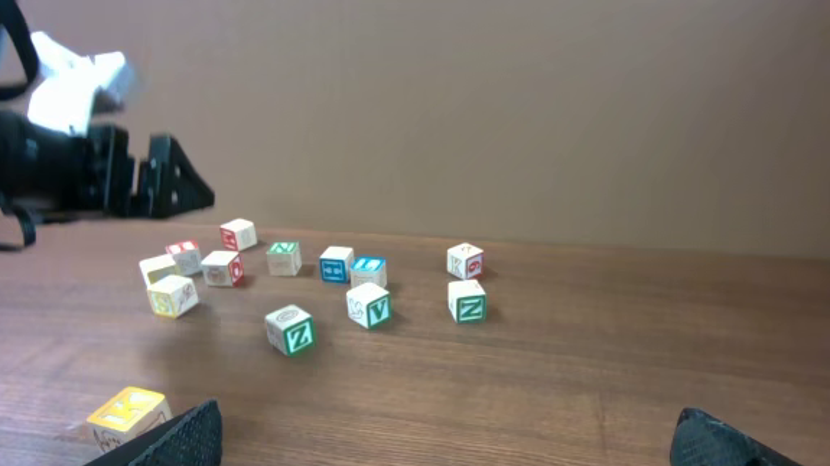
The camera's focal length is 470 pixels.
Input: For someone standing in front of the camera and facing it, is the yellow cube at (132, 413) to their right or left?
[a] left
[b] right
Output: b
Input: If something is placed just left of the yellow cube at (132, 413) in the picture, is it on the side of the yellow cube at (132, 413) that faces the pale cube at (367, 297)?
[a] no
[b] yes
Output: a
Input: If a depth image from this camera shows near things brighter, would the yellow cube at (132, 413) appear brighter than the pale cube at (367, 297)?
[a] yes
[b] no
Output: a
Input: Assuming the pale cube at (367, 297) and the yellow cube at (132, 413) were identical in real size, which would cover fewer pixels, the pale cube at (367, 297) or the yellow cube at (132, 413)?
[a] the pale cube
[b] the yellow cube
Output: a
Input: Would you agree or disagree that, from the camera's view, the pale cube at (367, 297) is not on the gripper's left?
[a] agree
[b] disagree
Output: b
